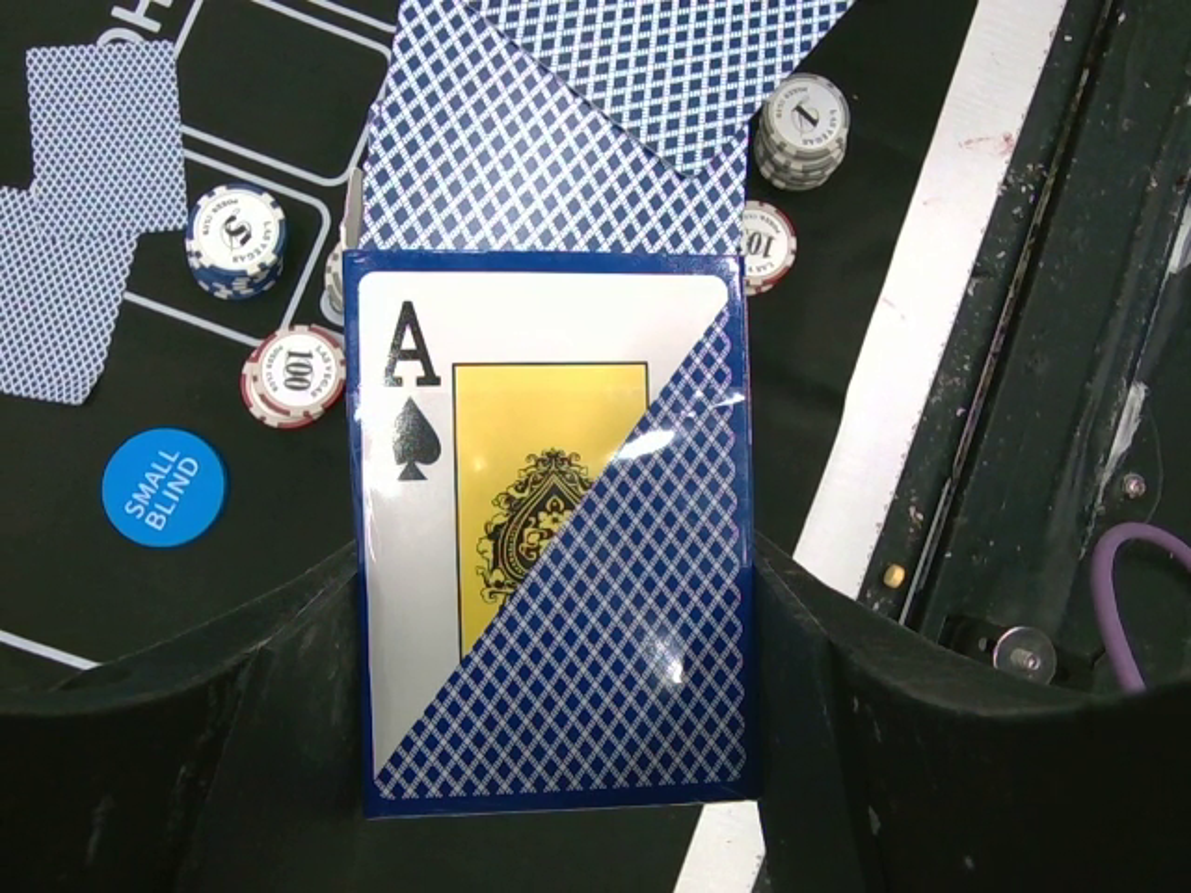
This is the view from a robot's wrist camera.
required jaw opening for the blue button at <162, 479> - 0.051 m
